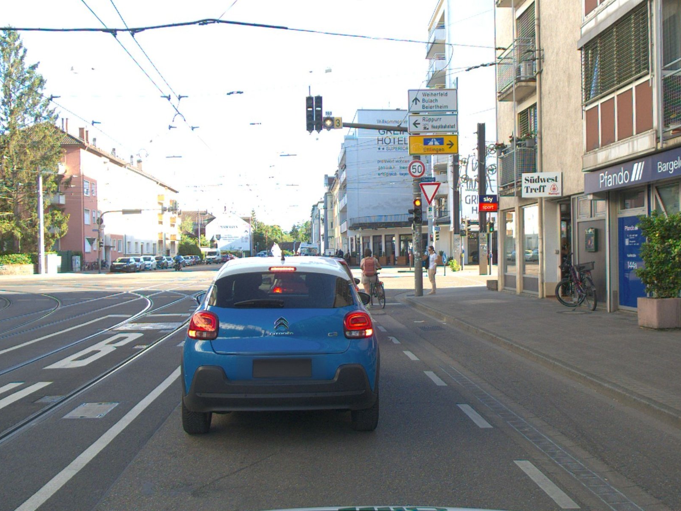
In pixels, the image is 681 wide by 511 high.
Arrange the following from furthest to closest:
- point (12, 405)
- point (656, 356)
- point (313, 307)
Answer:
point (656, 356)
point (12, 405)
point (313, 307)

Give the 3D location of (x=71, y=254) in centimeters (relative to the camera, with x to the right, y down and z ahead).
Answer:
(-2552, -10, 6593)

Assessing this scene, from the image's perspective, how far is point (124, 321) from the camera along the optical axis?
1590cm

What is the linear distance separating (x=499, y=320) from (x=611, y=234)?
3110 millimetres

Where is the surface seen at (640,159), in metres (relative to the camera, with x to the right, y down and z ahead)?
(5.51, -1.67, 12.48)

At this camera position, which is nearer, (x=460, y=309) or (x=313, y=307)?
(x=313, y=307)

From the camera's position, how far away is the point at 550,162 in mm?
18382

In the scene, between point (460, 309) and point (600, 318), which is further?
point (460, 309)

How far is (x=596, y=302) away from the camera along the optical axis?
587 inches

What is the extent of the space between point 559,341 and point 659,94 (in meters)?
4.49

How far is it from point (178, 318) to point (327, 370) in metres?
11.3

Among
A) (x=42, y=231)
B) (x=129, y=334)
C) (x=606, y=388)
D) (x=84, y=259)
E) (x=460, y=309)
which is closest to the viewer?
(x=606, y=388)

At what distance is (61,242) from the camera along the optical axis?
69088 millimetres

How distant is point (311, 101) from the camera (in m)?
23.0

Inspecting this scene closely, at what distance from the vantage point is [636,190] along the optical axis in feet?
48.1

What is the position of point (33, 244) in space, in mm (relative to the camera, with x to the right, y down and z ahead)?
(-28602, -1014, 64699)

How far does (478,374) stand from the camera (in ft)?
29.2

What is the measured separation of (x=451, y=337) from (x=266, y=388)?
754 centimetres

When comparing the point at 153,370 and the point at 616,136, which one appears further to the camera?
the point at 616,136

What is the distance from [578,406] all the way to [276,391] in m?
3.15

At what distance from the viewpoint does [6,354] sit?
10.8 metres

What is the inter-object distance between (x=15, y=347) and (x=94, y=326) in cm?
307

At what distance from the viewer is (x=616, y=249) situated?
14.6 m
